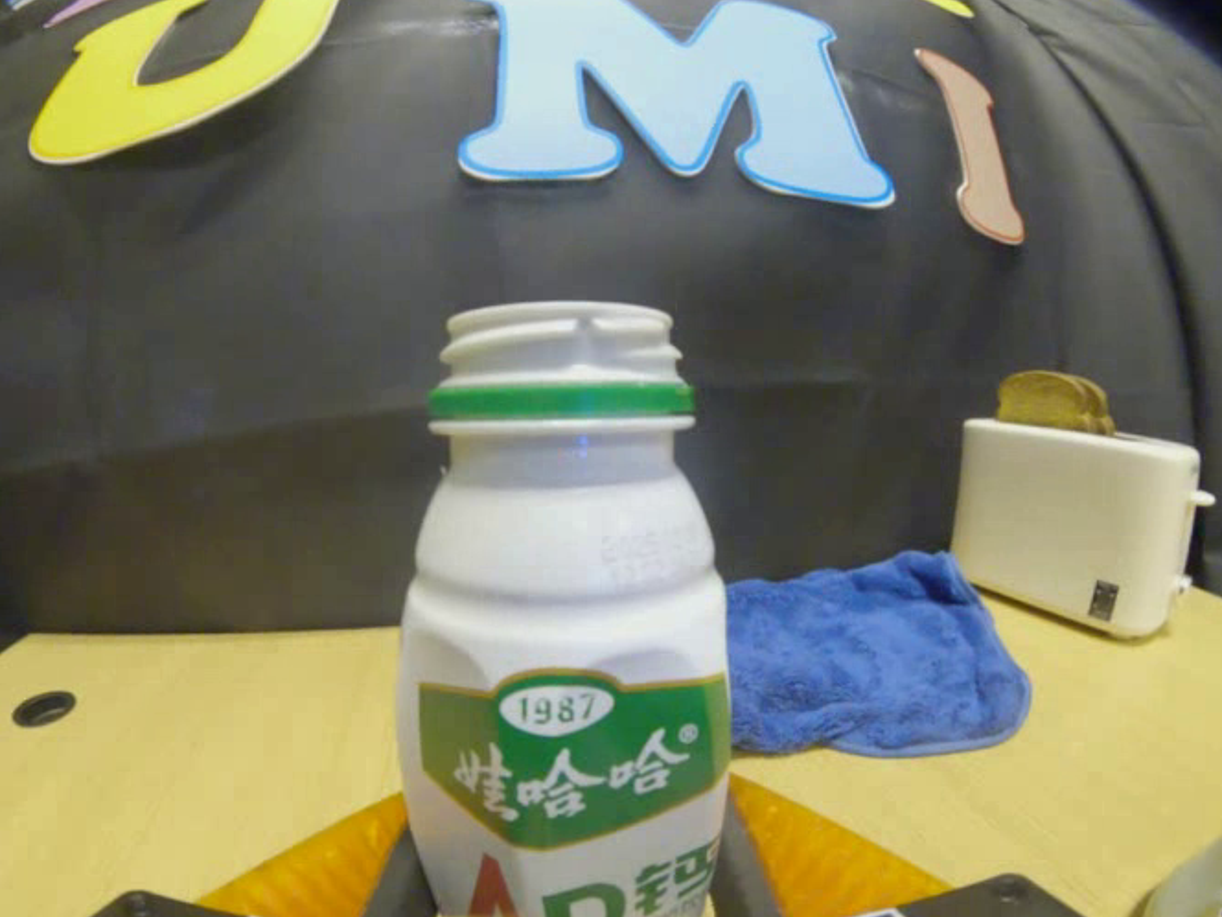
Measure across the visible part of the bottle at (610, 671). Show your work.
Real size ≈ 5.0 cm
Opposite edges: (398, 671), (726, 671)
Size in the image = 726 − 398 = 328 px
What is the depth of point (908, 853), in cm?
18.0
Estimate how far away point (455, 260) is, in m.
0.37
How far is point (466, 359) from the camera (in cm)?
8.4
